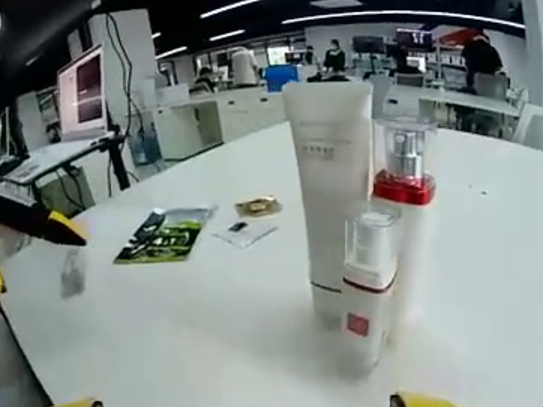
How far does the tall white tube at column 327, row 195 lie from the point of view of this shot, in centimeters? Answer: The tall white tube at column 327, row 195 sits about 21.6 cm away.
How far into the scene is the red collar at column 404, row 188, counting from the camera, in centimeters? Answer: That's 17.8 cm.
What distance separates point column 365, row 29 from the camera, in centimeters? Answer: Looks like 484.1 cm.
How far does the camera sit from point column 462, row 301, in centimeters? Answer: That's 25.3 cm.
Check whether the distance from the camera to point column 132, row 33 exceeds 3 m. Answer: Yes
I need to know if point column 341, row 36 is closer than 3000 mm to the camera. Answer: No
